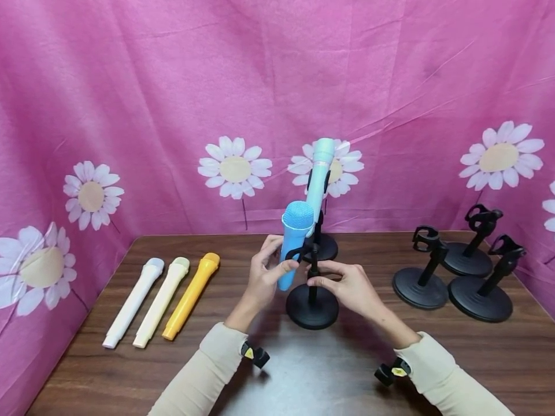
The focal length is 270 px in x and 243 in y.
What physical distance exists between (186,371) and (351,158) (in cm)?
58.1

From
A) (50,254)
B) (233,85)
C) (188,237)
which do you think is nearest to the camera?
(50,254)

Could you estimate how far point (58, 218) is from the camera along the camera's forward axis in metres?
0.483

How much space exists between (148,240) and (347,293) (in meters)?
0.617

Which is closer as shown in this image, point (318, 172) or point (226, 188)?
point (318, 172)

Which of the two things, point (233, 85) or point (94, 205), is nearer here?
point (233, 85)

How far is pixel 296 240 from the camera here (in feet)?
1.421

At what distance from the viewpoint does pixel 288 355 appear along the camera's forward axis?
520 millimetres

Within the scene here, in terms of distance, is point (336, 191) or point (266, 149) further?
point (336, 191)

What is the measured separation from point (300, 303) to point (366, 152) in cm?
41.5

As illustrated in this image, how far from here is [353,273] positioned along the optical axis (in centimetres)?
46.2

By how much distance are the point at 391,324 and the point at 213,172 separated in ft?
1.692

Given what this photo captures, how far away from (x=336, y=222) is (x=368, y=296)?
34.8 cm

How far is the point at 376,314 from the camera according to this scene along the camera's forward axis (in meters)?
0.434

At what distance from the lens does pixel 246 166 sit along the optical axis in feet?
2.189

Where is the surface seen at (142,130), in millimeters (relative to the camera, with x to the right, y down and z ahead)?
(-302, -193, 584)

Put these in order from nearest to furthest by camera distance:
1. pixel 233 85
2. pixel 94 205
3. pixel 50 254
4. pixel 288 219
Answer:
pixel 288 219, pixel 50 254, pixel 233 85, pixel 94 205

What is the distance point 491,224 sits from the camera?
0.590 metres

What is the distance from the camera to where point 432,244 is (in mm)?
511

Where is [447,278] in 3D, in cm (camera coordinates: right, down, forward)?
(39.4, 18.1, 63.5)

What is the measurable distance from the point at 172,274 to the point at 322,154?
477 mm

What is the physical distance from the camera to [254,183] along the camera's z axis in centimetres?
69.9

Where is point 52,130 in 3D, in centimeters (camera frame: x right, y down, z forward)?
(-43.6, -16.7, 49.7)
